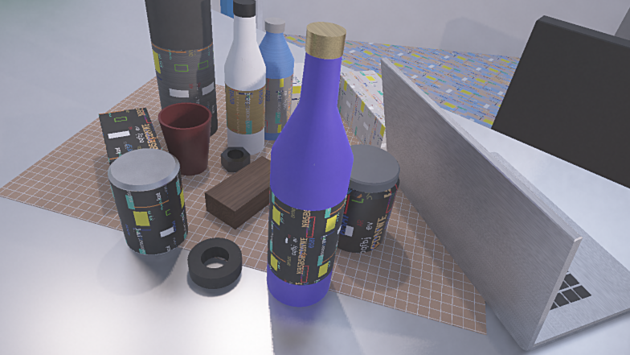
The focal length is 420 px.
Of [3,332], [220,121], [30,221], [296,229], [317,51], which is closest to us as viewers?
[317,51]

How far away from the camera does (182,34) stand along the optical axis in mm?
590

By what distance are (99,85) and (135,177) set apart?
453 mm

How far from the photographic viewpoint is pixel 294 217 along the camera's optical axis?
0.39 metres

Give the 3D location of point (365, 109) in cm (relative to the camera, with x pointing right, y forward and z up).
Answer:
(8.5, 70.9, 11.5)

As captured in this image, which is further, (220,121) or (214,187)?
(220,121)

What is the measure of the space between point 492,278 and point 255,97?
0.40m

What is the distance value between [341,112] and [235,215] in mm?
351

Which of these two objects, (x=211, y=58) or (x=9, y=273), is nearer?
(x=9, y=273)

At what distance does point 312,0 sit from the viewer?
2759mm

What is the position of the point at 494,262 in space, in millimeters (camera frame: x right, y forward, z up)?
(192, 446, -91)

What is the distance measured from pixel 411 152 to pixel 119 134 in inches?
15.46

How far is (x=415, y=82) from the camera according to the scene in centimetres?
251.3

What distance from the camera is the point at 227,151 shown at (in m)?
0.66

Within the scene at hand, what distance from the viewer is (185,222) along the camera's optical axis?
0.52 meters

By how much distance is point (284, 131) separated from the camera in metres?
0.37

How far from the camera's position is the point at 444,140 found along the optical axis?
0.45 m
